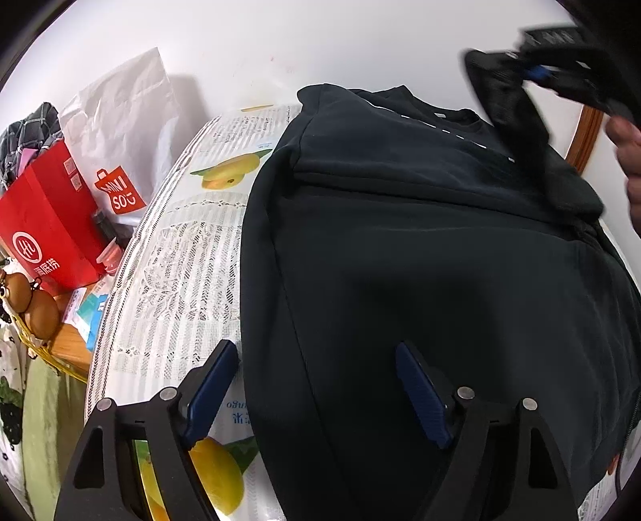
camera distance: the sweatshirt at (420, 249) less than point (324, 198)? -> yes
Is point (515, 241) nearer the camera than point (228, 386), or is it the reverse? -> point (228, 386)
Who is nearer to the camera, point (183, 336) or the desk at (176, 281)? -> point (183, 336)
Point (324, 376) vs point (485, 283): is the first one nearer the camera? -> yes
